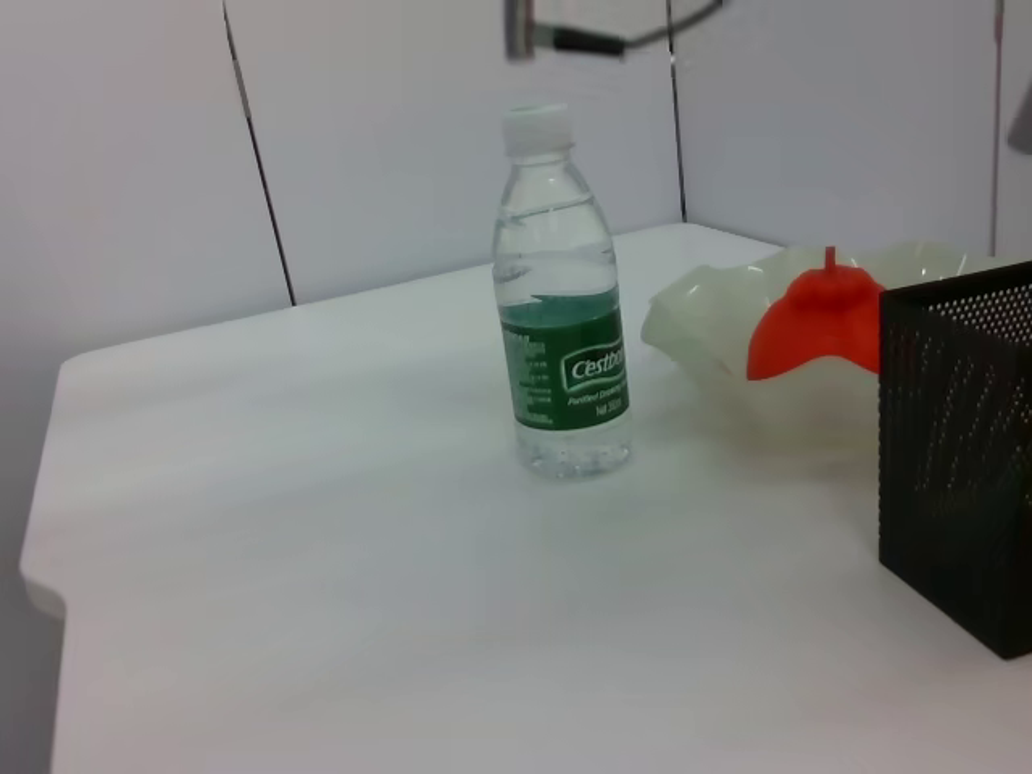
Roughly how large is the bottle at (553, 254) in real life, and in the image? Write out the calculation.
True size ≈ 17.6 cm
Edges: (539, 106), (574, 475)
Apparent size = √((574 - 539)² + (475 - 106)²) = 371 px
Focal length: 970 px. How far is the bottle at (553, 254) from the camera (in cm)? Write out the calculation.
Depth = focal length × true size / apparent size = 970 × 17.6 / 371 = 46.0 cm
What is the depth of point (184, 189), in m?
0.83
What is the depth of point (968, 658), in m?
0.33
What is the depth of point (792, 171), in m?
0.81
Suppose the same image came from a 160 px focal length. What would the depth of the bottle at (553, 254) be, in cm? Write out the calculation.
Depth = focal length × true size / apparent size = 160 × 17.6 / 371 = 7.6 cm
